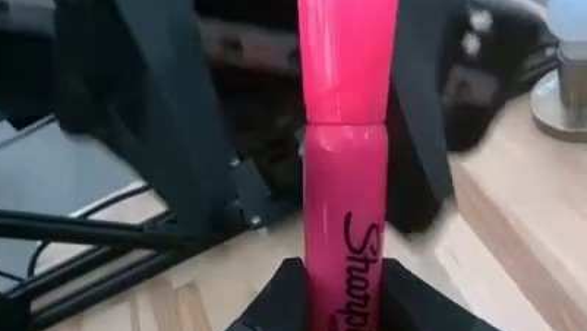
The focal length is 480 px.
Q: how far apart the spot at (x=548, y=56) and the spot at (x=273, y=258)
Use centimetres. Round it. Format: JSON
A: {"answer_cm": 38}
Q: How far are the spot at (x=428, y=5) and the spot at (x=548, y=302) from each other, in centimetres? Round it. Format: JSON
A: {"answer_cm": 32}
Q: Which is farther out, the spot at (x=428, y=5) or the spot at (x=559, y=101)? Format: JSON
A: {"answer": "spot at (x=559, y=101)"}
